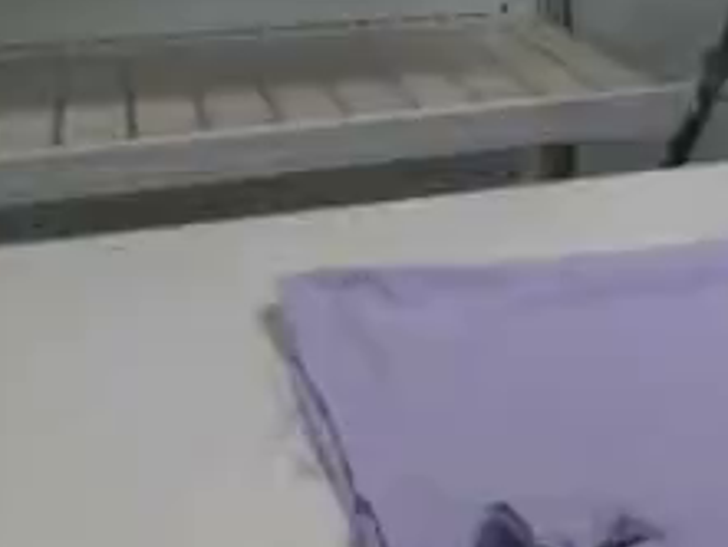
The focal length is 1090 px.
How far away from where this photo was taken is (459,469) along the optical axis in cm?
31.5

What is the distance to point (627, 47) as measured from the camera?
4.191 ft

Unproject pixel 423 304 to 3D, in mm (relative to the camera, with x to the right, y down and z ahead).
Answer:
(24, 12, 422)

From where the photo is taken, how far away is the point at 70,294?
0.455 metres

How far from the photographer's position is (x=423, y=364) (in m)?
0.379

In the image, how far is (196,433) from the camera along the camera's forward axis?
0.350 metres

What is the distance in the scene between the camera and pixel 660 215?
50.1cm

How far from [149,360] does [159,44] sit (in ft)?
2.755

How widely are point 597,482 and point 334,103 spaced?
0.709 meters

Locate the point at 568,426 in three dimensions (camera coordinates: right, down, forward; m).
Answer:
(0.064, 0.048, 0.334)

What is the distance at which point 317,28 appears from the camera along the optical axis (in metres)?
1.231

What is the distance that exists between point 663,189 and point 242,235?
0.681ft

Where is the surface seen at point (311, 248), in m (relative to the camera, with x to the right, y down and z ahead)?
(-0.021, -0.010, 0.484)

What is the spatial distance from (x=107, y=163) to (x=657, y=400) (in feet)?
2.022

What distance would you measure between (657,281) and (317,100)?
0.605 meters

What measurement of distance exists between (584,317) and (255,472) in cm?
14.3

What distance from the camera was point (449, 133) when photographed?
91.6 cm

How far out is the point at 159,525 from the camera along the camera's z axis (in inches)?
11.99
